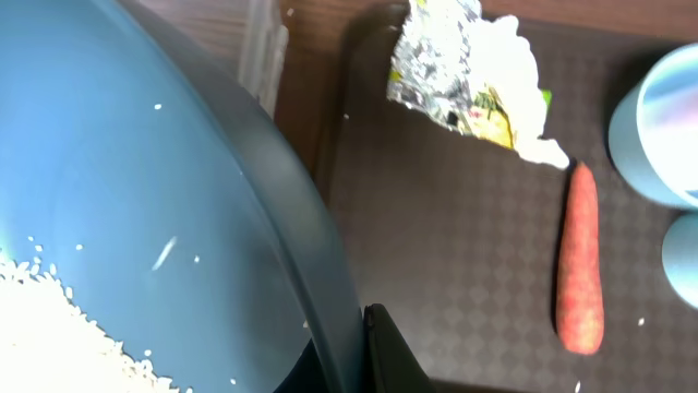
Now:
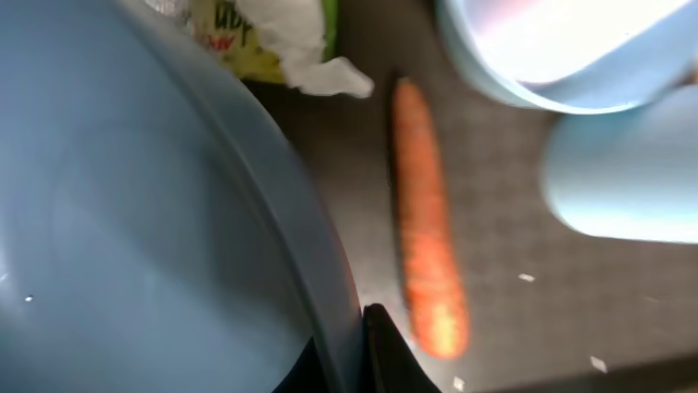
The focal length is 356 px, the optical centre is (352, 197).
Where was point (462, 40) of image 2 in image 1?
[636, 149]
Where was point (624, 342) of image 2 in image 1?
out of view
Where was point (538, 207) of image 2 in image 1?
[657, 273]
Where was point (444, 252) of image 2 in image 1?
[597, 276]
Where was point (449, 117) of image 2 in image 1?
[603, 195]
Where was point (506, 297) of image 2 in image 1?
[624, 331]
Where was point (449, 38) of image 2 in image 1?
[617, 147]
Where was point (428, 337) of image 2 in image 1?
[577, 331]
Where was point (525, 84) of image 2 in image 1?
[667, 185]
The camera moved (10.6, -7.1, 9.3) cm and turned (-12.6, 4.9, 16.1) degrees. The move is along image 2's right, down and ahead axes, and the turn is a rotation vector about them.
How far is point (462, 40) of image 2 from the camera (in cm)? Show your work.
Match in image 1: (636, 149)
Lens distortion: small
With the camera's turn undone = (636, 149) rotated by (12.6, -4.9, -16.1) degrees = (574, -4)
Parallax in x = 574 - 462 = 112 px
Pixels from centre = 574 - 352 = 222 px
Depth = (focal length × move right - pixels from centre × move ahead) / parallax = (356 × 10.6 - 222 × 9.3) / 112 = (3773.6 - 2064.6) / 112 = 1709 / 112 = 15.3 cm
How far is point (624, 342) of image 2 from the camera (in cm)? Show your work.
Match in image 1: out of view, so can't triangulate
Depth ≈ 19.9 cm
